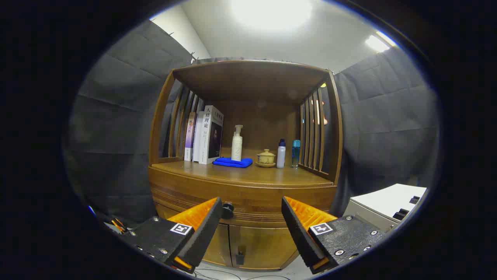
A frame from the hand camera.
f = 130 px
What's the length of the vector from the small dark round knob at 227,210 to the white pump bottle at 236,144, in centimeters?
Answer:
34.8 cm
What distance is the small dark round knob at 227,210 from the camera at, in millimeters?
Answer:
234 mm
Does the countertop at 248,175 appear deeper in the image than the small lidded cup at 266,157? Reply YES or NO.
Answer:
NO
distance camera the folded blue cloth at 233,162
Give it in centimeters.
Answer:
48.6 cm
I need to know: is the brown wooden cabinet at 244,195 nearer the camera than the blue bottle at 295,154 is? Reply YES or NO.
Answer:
YES
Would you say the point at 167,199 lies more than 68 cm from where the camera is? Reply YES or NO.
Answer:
NO
